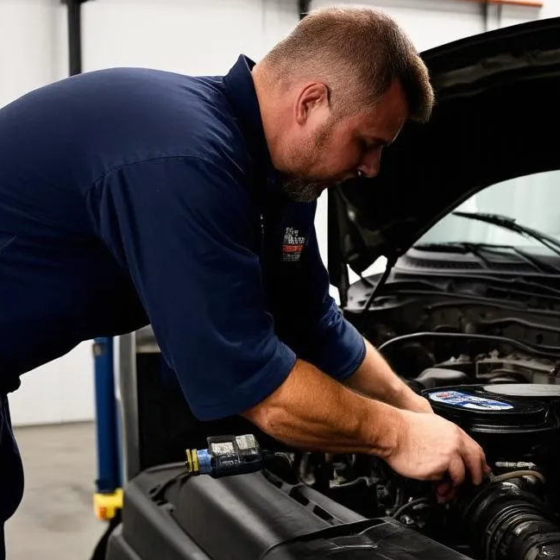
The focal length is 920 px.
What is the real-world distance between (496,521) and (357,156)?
0.63 m

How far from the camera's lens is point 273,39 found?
681 cm

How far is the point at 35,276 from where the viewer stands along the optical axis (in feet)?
4.90

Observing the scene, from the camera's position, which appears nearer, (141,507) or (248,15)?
(141,507)

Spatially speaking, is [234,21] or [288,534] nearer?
[288,534]

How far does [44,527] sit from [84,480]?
0.75 metres

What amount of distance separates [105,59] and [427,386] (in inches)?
192

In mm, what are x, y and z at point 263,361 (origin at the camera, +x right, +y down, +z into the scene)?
(-23, 117, 1314)

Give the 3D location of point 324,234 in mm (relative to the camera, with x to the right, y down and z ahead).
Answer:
(338, -350, 7065)

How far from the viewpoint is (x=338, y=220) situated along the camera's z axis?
7.69 feet

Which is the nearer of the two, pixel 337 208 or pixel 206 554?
pixel 206 554

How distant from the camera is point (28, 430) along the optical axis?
20.1 ft

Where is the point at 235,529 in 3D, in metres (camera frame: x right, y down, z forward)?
(-0.07, 0.42, 1.53)

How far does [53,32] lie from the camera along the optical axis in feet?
20.4

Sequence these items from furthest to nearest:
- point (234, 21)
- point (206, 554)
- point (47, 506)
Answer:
point (234, 21) > point (47, 506) > point (206, 554)

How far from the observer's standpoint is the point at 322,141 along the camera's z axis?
1.48 m

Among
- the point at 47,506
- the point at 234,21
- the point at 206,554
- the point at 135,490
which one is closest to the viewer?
the point at 206,554

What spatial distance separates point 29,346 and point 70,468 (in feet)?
12.4

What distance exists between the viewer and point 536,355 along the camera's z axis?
2.14m

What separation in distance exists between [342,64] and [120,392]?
1.36m

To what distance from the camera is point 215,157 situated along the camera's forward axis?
1326mm

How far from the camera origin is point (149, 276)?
1.29 m

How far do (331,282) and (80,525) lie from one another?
2.32m
